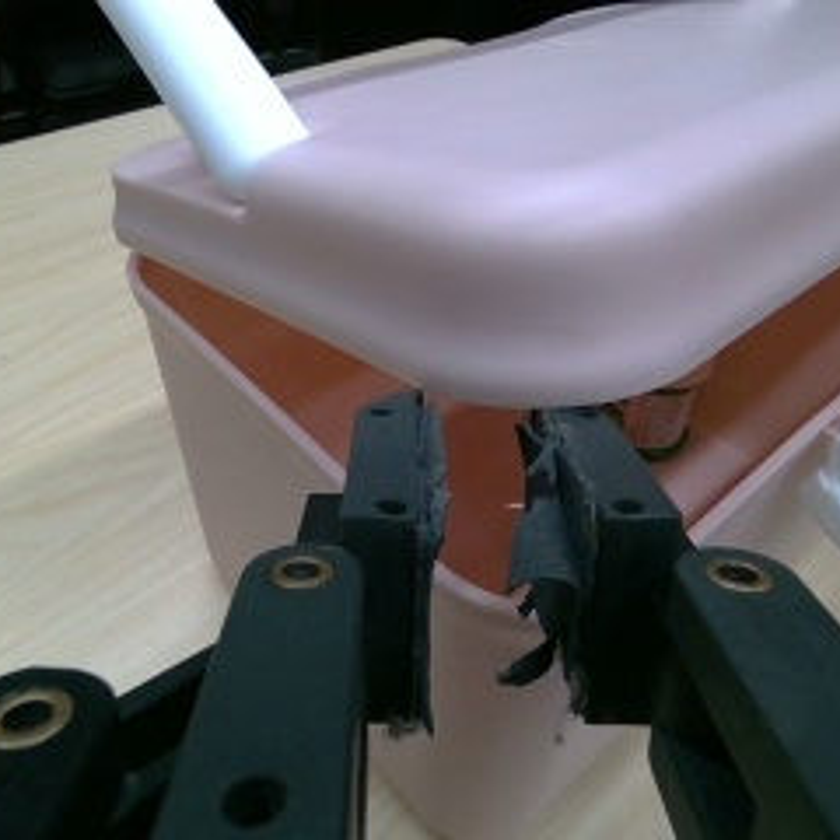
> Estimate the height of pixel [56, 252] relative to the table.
0 mm
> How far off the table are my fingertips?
149 mm
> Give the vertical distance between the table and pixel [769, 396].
36 mm
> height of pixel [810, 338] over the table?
67 mm
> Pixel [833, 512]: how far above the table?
109 mm
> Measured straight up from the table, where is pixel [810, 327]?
71 mm
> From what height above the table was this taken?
232 mm
